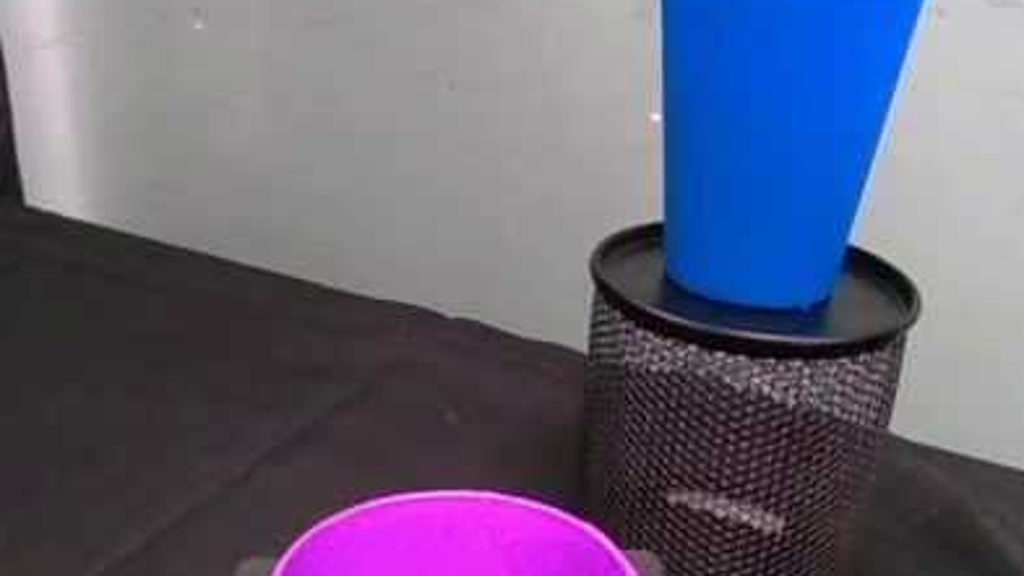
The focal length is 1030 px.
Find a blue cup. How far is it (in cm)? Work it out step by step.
Location: (782, 50)
Endpoints: (665, 130), (876, 138)
Span in pixels = sqrt((876 - 665)^2 + (138 - 130)^2) = 211 px
Actual span: about 4.9 cm
Distance from the camera = focal length * actual span / span in pixels = 1030 * 4.9 / 211 = 23.9 cm
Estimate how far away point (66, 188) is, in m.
1.010
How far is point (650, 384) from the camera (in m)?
0.258
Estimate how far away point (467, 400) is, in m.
0.405
